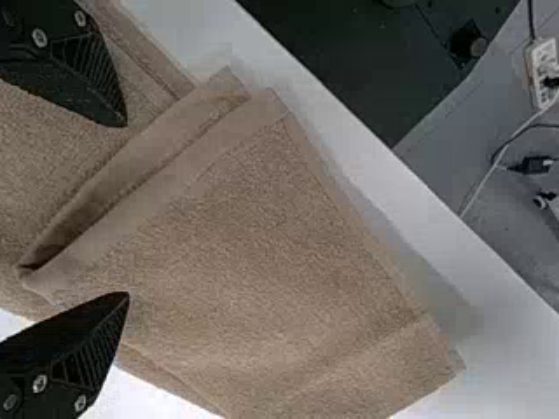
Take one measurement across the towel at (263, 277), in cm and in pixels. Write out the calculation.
Physical span ≈ 18.3 cm
Opposite edges: (133, 370), (354, 213)
Apparent span = √((354 - 133)² + (370 - 213)²) = 271 px
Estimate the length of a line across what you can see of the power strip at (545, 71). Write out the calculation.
Physical span ≈ 17.9 cm
Opposite edges: (540, 41), (551, 103)
Apparent span = √((551 - 540)² + (103 - 41)²) = 63 px
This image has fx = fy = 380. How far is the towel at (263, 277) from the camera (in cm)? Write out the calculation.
Distance from the camera = focal length · physical span / apparent span = 380 · 18.3 / 271 = 25.7 cm
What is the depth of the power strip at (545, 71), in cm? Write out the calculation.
Distance from the camera = focal length · physical span / apparent span = 380 · 17.9 / 63 = 108.0 cm
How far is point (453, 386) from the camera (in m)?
0.37
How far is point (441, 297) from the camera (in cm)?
30.5
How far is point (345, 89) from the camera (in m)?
0.67
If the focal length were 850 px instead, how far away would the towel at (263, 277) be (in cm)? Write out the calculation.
Distance from the camera = focal length · physical span / apparent span = 850 · 18.3 / 271 = 57.4 cm
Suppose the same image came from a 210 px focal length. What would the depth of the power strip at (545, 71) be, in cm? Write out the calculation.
Distance from the camera = focal length · physical span / apparent span = 210 · 17.9 / 63 = 59.7 cm
